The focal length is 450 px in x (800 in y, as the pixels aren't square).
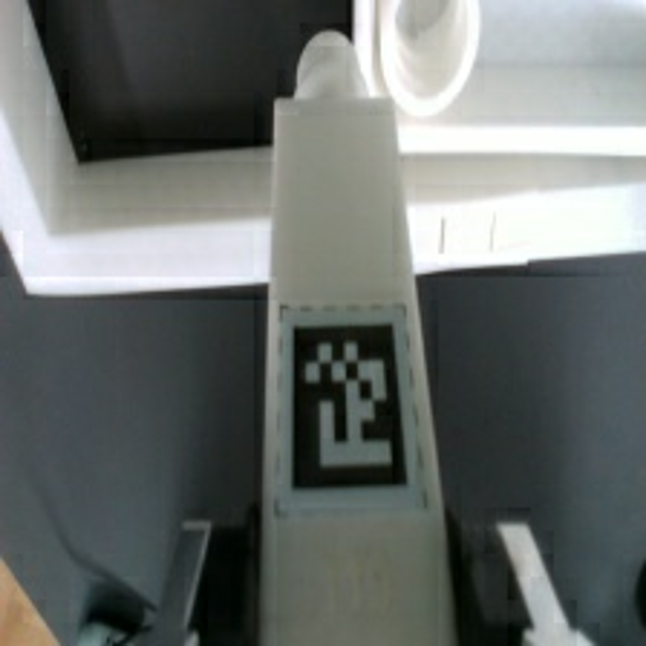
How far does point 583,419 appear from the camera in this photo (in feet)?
0.92

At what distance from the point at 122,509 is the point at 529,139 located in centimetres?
30.9

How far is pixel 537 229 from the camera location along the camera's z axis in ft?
0.61

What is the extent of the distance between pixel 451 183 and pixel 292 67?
7.2 centimetres

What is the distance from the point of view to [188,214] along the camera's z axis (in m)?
0.20

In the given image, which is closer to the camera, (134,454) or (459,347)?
(459,347)

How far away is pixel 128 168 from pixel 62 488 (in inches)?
7.69

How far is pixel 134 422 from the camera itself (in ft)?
0.98

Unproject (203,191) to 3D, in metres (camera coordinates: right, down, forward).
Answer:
(-0.054, -0.031, 0.200)

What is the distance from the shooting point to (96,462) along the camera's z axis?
320 millimetres

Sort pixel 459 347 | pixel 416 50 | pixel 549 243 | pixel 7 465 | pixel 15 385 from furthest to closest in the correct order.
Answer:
pixel 7 465
pixel 15 385
pixel 459 347
pixel 549 243
pixel 416 50

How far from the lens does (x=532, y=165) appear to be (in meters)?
0.18

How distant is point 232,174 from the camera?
0.666ft

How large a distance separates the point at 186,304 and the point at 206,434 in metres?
0.07

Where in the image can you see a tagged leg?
[347, 318]

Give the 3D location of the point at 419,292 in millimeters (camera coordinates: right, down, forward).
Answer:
(49, -7, 241)

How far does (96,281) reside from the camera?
0.20 meters

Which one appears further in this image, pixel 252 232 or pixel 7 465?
pixel 7 465
